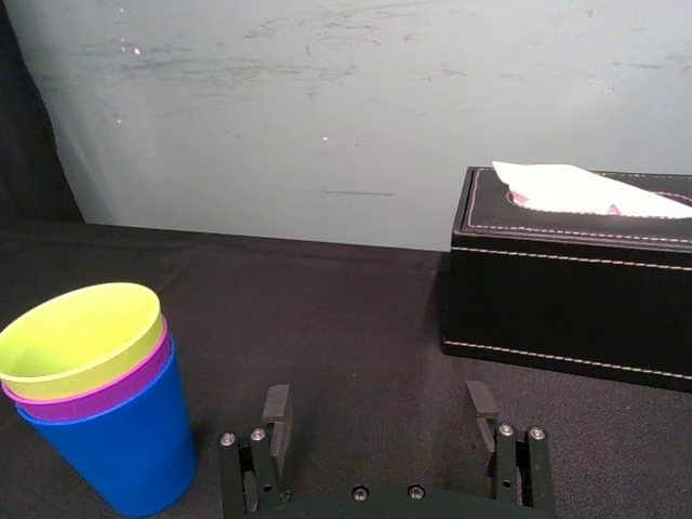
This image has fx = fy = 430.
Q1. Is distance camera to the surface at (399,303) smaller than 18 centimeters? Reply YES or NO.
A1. NO

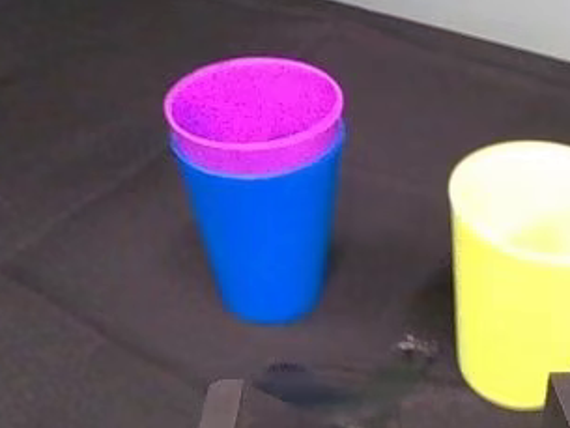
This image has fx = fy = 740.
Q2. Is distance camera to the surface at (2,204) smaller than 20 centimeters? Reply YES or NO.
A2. NO

